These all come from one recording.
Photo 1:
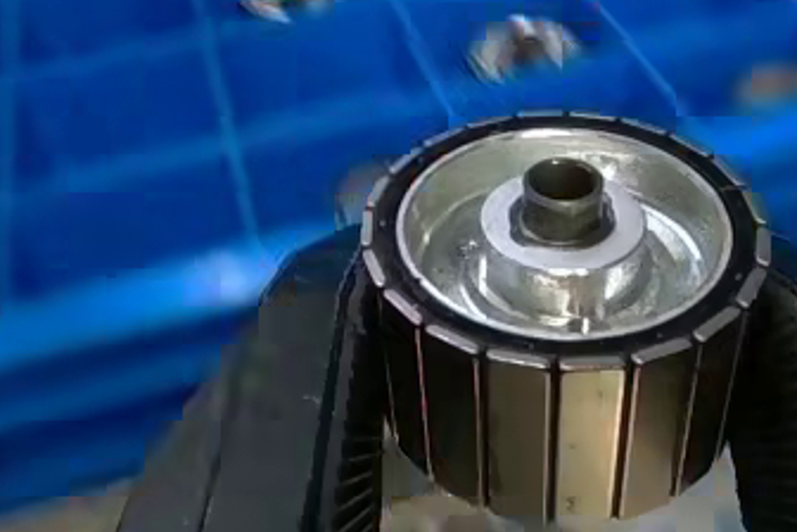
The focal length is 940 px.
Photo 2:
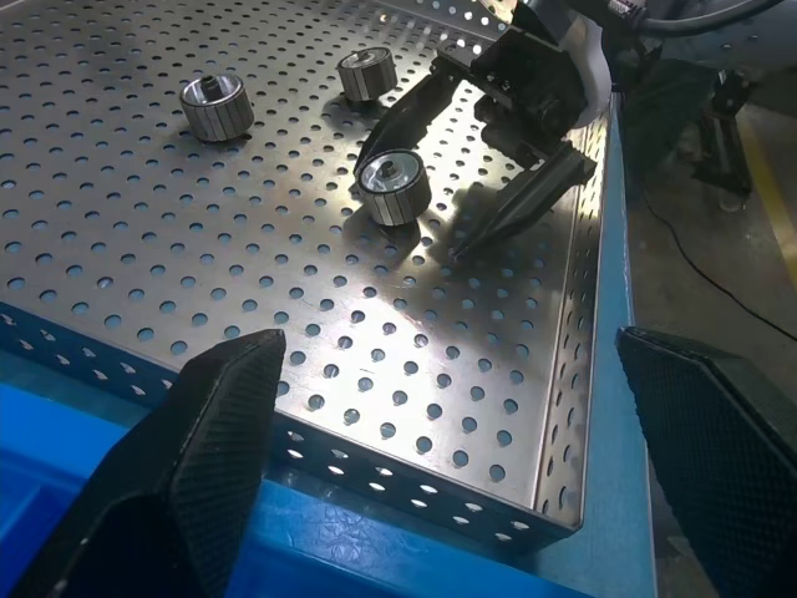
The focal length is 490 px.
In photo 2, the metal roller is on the left.
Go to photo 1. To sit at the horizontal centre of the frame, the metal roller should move left.
